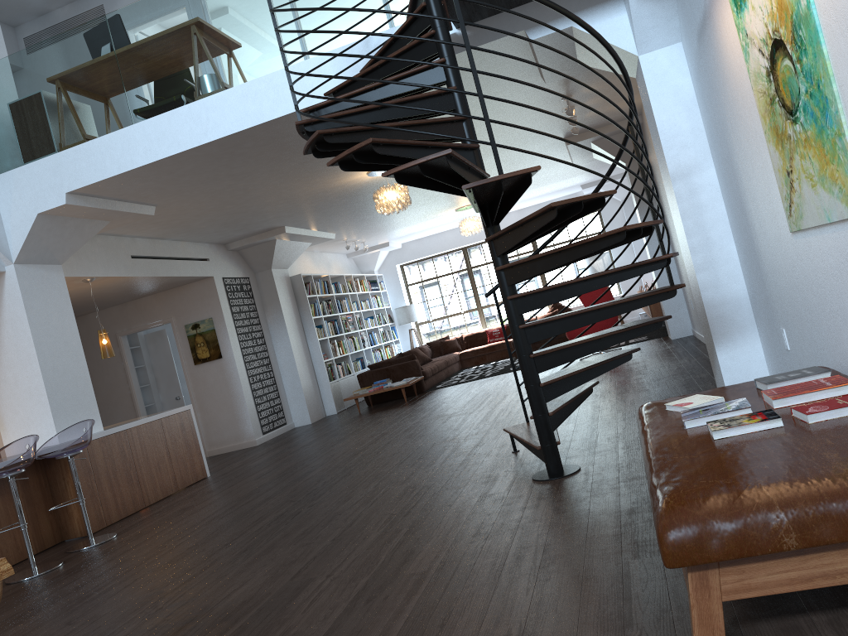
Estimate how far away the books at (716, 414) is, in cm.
280.5
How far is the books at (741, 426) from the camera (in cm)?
253.4
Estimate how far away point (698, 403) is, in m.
3.111
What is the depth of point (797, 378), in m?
3.041
